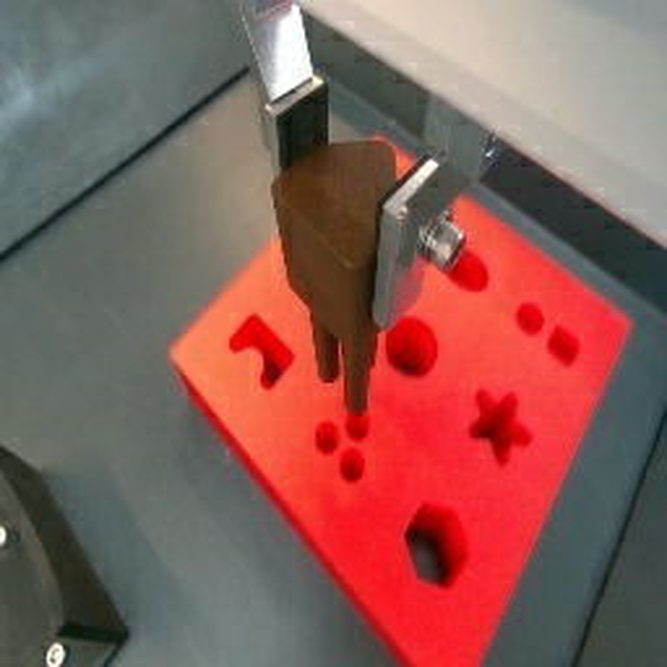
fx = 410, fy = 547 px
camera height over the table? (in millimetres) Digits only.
289
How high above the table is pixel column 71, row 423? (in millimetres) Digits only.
0
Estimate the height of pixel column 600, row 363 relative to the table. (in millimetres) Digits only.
49
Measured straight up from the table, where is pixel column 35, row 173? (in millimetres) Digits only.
26
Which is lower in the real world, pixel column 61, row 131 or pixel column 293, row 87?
pixel column 61, row 131
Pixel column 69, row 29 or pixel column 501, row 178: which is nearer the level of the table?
pixel column 501, row 178
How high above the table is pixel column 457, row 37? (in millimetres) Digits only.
248
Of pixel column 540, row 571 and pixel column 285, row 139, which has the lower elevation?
pixel column 540, row 571
